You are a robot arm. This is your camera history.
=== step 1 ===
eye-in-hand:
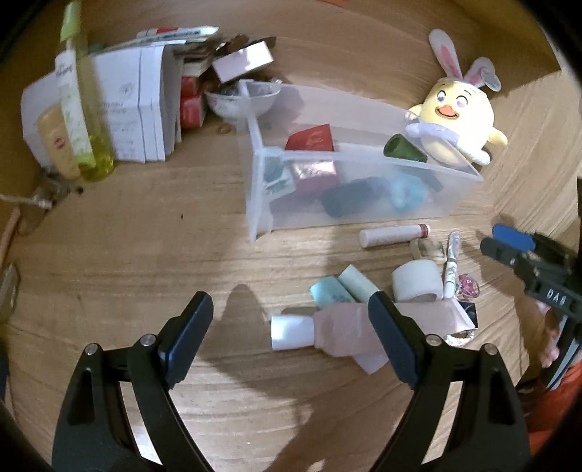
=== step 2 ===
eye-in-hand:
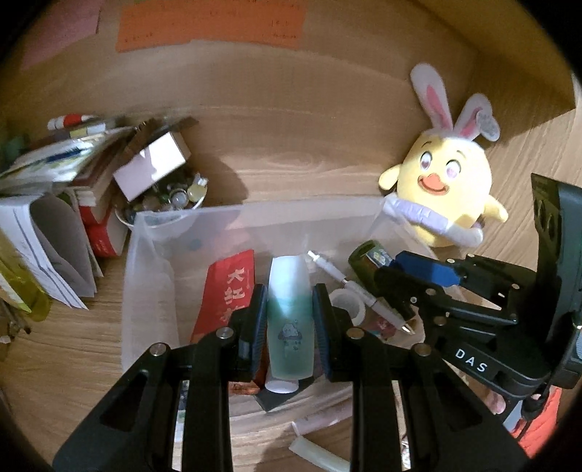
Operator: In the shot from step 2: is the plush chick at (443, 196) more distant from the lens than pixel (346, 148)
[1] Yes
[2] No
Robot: [2] No
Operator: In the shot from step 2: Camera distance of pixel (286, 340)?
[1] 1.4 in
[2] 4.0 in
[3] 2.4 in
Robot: [2] 4.0 in
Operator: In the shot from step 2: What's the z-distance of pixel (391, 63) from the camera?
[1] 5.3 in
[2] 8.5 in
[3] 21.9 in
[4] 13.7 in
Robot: [2] 8.5 in
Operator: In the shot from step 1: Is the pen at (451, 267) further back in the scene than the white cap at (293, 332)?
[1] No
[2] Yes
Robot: [2] Yes
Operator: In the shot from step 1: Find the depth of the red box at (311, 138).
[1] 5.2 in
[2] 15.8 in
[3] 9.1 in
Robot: [3] 9.1 in
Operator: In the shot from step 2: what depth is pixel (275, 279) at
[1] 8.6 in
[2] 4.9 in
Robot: [2] 4.9 in
